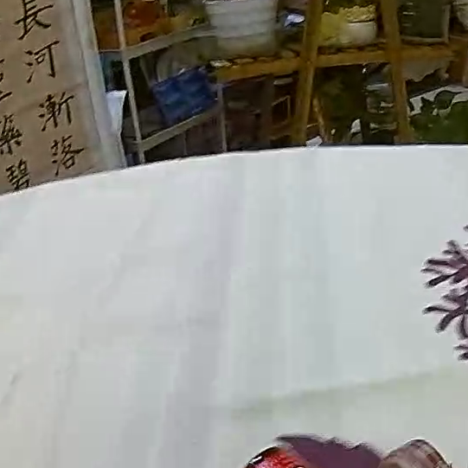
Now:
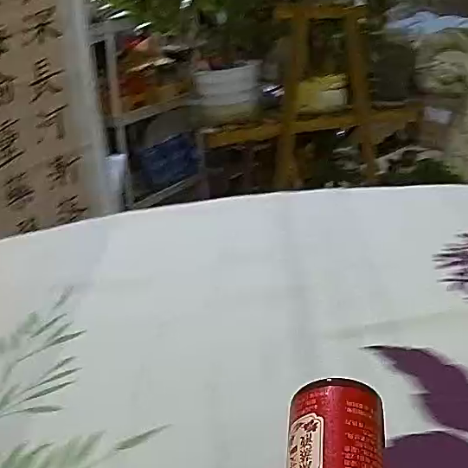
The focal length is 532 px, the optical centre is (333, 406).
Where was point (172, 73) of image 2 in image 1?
[186, 2]
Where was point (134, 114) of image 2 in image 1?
[142, 47]
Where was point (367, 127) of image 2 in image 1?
[399, 64]
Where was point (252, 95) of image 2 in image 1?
[269, 26]
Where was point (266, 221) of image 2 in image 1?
[203, 199]
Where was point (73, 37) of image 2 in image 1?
out of view
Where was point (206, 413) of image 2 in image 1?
out of view
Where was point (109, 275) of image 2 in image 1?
out of view
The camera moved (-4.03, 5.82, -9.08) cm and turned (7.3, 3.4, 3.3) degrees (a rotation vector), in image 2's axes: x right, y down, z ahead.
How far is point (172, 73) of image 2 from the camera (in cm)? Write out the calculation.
Match in image 1: (186, 2)
Lens distortion: too large to triangulate
Estimated depth ≈ 114.3 cm
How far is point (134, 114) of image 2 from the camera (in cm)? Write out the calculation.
Match in image 1: (142, 47)
Lens distortion: too large to triangulate
Estimated depth ≈ 109.0 cm
